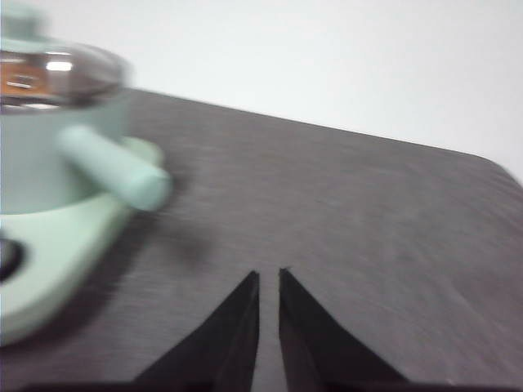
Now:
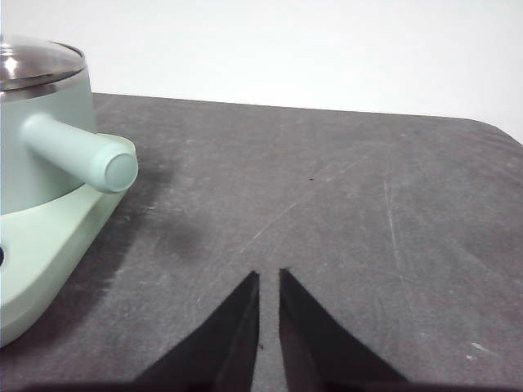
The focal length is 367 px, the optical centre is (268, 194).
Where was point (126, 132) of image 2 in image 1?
[146, 132]
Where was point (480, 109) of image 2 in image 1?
[492, 147]
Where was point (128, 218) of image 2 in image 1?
[141, 223]
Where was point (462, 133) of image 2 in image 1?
[471, 170]
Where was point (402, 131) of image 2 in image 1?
[412, 160]
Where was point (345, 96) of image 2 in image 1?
[361, 119]
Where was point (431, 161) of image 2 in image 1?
[436, 196]
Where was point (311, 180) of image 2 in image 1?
[319, 202]
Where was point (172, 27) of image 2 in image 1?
[202, 34]
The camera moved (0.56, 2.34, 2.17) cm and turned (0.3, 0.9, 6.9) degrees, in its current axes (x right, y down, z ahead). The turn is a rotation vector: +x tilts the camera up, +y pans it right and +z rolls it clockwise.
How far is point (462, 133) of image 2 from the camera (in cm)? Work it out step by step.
In image 1: (471, 170)
Lens distortion: small
Corrected for the turn = (471, 170) rotated by (-0.3, -0.9, -6.9) degrees = (459, 148)
Parallax in y = 148 - 133 = 15 px
Pixels from centre = 148 - 194 = -46 px
Depth = (focal length * move down - pixels from centre * move ahead) / parallax = (367 * 2.34 - (-46) * 2.17) / 15 = (858.78 - (-99.82)) / 15 = 958.6 / 15 = 63.9 cm
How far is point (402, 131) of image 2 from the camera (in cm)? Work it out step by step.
In image 1: (412, 160)
Lens distortion: small
Corrected for the turn = (412, 160) rotated by (-0.3, -0.9, -6.9) degrees = (400, 146)
Parallax in y = 146 - 131 = 15 px
Pixels from centre = 146 - 194 = -48 px
Depth = (focal length * move down - pixels from centre * move ahead) / parallax = (367 * 2.34 - (-48) * 2.17) / 15 = (858.78 - (-104.16)) / 15 = 962.94 / 15 = 64.2 cm
